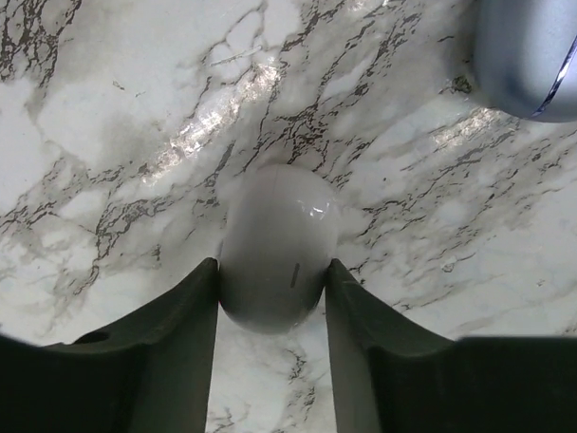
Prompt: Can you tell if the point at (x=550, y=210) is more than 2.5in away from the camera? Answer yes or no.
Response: Yes.

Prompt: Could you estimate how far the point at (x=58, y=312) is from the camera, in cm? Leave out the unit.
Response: 17.4

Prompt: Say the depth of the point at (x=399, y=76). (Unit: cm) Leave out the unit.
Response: 12.4

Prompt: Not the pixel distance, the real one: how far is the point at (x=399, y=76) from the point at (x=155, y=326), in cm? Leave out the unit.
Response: 10.6

